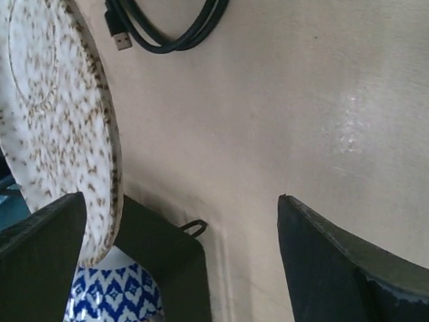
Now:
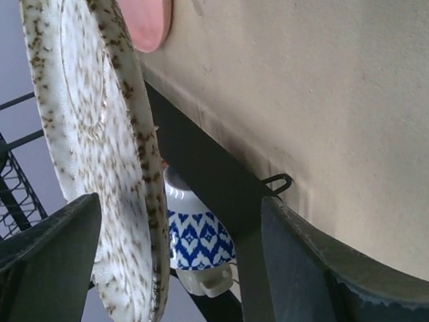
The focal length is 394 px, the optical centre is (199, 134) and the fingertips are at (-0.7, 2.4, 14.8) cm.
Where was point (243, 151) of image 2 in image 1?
[159, 207]
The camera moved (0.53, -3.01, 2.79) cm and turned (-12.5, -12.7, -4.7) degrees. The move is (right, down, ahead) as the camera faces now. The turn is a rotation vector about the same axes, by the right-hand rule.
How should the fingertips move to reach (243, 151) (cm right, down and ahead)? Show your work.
Same point in image 1: (159, 207)
Lens distortion: small
Without the rotation = (159, 207) rotated by (12.5, 12.7, 4.7) degrees = (245, 120)
Parallax in y = 120 - 151 = -31 px
Pixels from centre = 120 - 134 = -14 px
Depth = (focal length · move down - pixels from centre · move ahead) / parallax = (394 · (-3.01) - (-14) · 2.79) / (-31) = (-1185.94 - (-39.06)) / (-31) = -1146.88 / (-31) = 37.0 cm
Right of the camera = (x - centre x) · depth / focal length = (243 - 199) · 37.0 / 394 = 4.1 cm
Down from the camera = (y - centre y) · depth / focal length = (151 - 134) · 37.0 / 394 = 1.6 cm
From the fingertips = (right, down, depth) - fingertips = (4.1, 1.6, 37.0) - (-0.7, 2.4, 14.8) = (4.8, -0.8, 22.2) cm
Between the fingers? no
